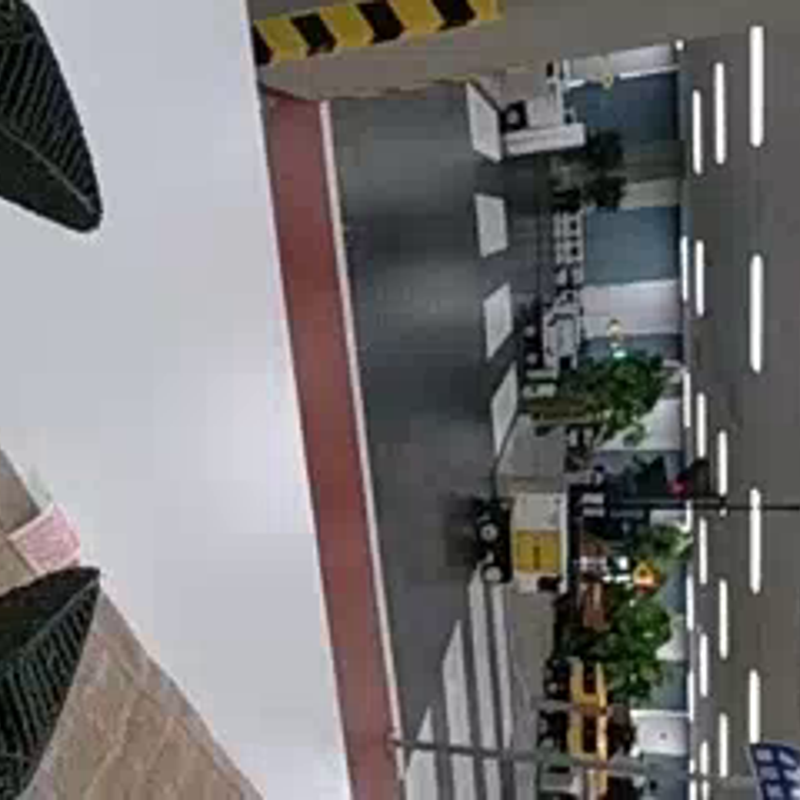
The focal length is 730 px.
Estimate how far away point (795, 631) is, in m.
6.90
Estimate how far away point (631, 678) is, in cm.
993.4
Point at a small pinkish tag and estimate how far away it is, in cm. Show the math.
Position in the image: (45, 541)
Opposite edges: (33, 522), (65, 565)
Apparent span = √((65 − 33)² + (565 − 522)²) = 54 px
Physical span ≈ 2.0 cm
Depth = focal length × physical span ÷ apparent span = 730 × 2.0 ÷ 54 = 27.0 cm
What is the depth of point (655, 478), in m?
6.55
